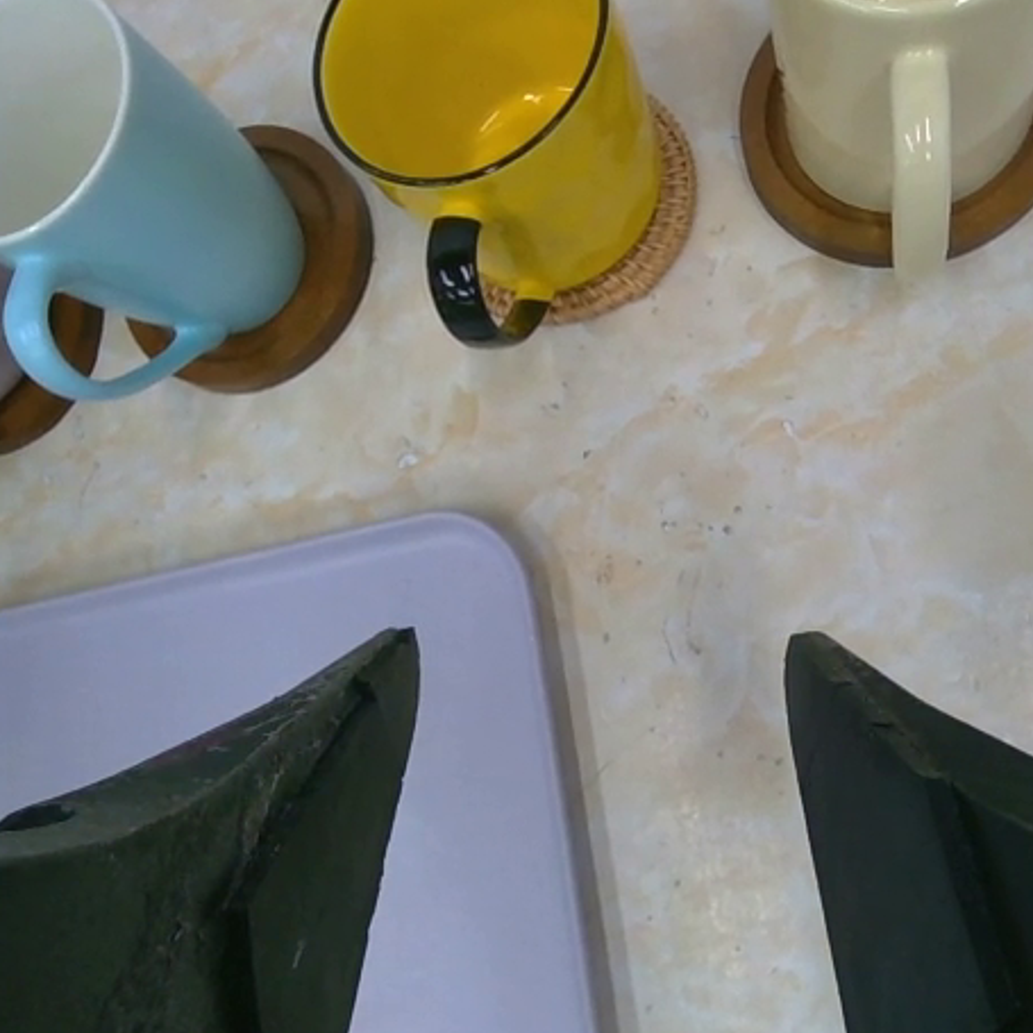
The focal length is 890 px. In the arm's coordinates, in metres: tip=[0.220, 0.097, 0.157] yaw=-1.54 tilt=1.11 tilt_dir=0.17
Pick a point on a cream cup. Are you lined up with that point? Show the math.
Cream cup: pixel (920, 57)
Spot straight below the gripper: (729, 686)
Offset right in the image ≈ 0.063 m
Offset up in the image ≈ 0.142 m
Image right, in the arm's axes = (cos(yaw), sin(yaw)) = (cos(-1.54), sin(-1.54)) = (0.031, -1.000)
Image up, in the arm's axes = (-sin(yaw), cos(yaw)) = (1.000, 0.031)
Move = offset right · image right + offset up · image up = 0.063 · (0.031, -1.000) + 0.142 · (1.000, 0.031) = (0.144, -0.059) m
Target = tip + move = (0.220, 0.097) + (0.144, -0.059) = (0.364, 0.038) m
Length of the move = √(0.144² + (-0.059)²) = 0.156 m
Lined up (within 0.02 m)? 0.156 ≥ 0.02, so no
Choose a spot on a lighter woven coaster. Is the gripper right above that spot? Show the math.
Lighter woven coaster: pixel (666, 216)
Spot straight below the gripper: (729, 686)
Offset right in the image ≈ -0.016 m
Offset up in the image ≈ 0.161 m
Image right, in the arm's axes = (cos(yaw), sin(yaw)) = (cos(-1.54), sin(-1.54)) = (0.031, -1.000)
Image up, in the arm's axes = (-sin(yaw), cos(yaw)) = (1.000, 0.031)
Move = offset right · image right + offset up · image up = -0.016 · (0.031, -1.000) + 0.161 · (1.000, 0.031) = (0.161, 0.021) m
Target = tip + move = (0.220, 0.097) + (0.161, 0.021) = (0.381, 0.118) m
Length of the move = √(0.161² + 0.021²) = 0.162 m
Lined up (within 0.02 m)? 0.162 ≥ 0.02, so no
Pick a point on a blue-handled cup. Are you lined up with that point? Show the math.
Blue-handled cup: pixel (103, 171)
Spot straight below the gripper: (729, 686)
Offset right in the image ≈ -0.151 m
Offset up in the image ≈ 0.135 m
Image right, in the arm's axes = (cos(yaw), sin(yaw)) = (cos(-1.54), sin(-1.54)) = (0.031, -1.000)
Image up, in the arm's axes = (-sin(yaw), cos(yaw)) = (1.000, 0.031)
Move = offset right · image right + offset up · image up = -0.151 · (0.031, -1.000) + 0.135 · (1.000, 0.031) = (0.130, 0.155) m
Target = tip + move = (0.220, 0.097) + (0.130, 0.155) = (0.350, 0.252) m
Length of the move = √(0.130² + 0.155²) = 0.202 m
Lined up (within 0.02 m)? 0.202 ≥ 0.02, so no
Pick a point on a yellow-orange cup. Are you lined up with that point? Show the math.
Yellow-orange cup: pixel (500, 103)
Spot straight below the gripper: (729, 686)
Offset right in the image ≈ -0.073 m
Offset up in the image ≈ 0.205 m
Image right, in the arm's axes = (cos(yaw), sin(yaw)) = (cos(-1.54), sin(-1.54)) = (0.031, -1.000)
Image up, in the arm's axes = (-sin(yaw), cos(yaw)) = (1.000, 0.031)
Move = offset right · image right + offset up · image up = -0.073 · (0.031, -1.000) + 0.205 · (1.000, 0.031) = (0.203, 0.079) m
Target = tip + move = (0.220, 0.097) + (0.203, 0.079) = (0.423, 0.176) m
Length of the move = √(0.203² + 0.079²) = 0.218 m
Lined up (within 0.02 m)? 0.218 ≥ 0.02, so no
